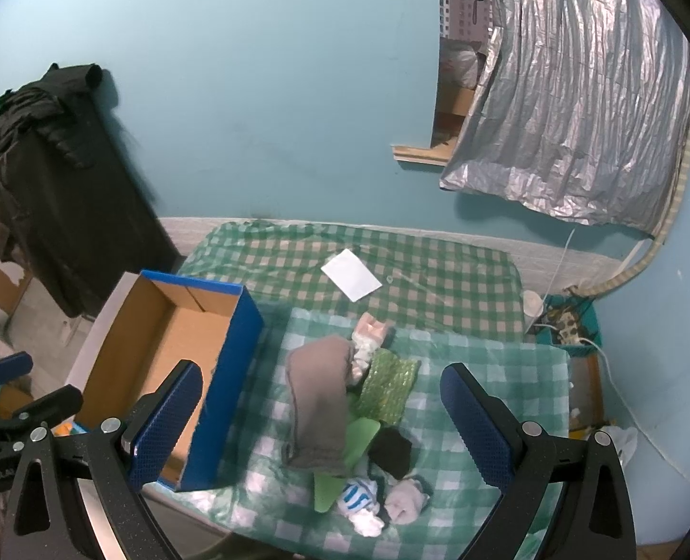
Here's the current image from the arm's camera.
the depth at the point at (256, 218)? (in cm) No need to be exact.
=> 108 cm.
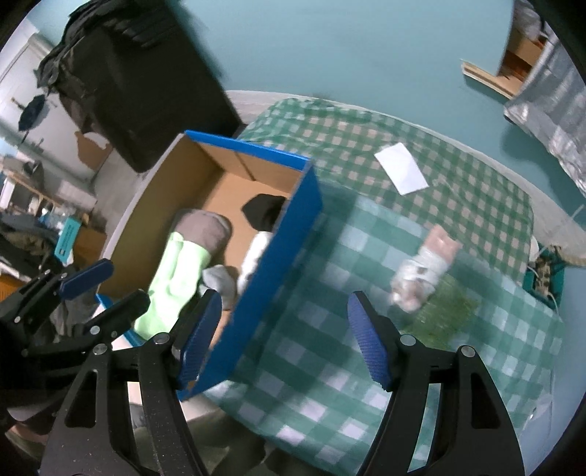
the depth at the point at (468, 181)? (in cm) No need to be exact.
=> 57 cm.
